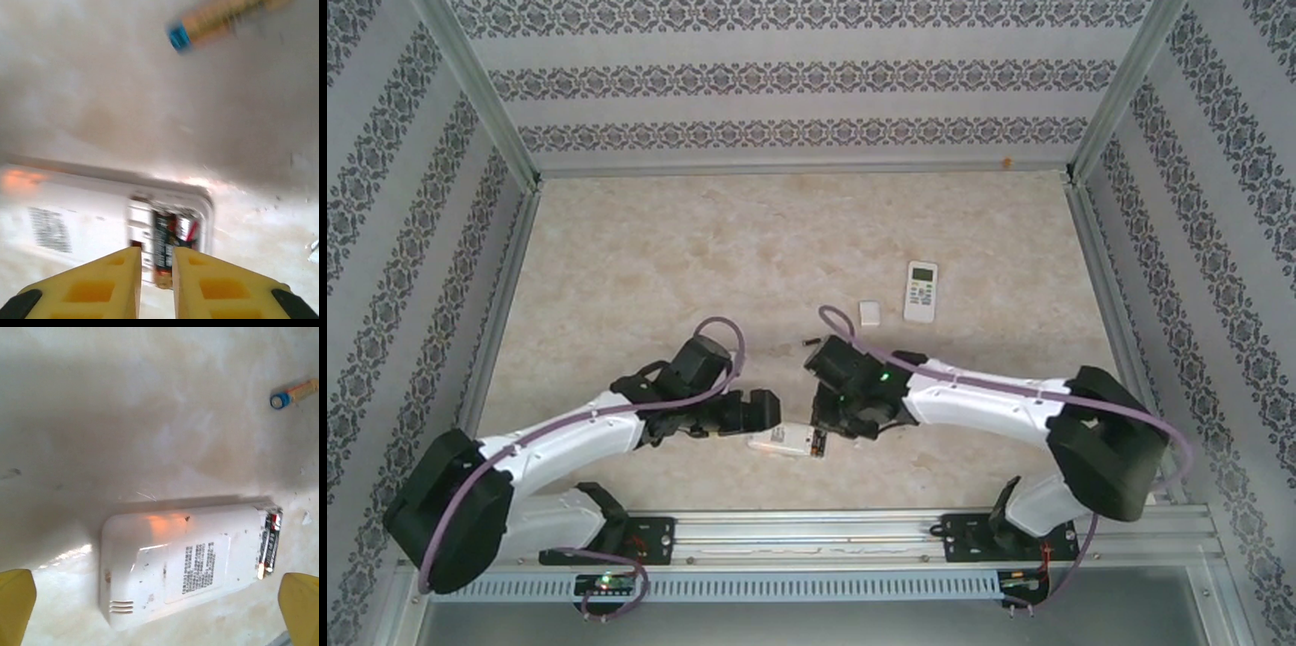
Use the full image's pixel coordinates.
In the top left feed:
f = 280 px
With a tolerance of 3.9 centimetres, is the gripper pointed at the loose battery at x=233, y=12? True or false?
False
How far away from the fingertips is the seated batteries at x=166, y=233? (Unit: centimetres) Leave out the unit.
3.0
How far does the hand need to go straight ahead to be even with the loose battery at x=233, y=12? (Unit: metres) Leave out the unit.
0.033
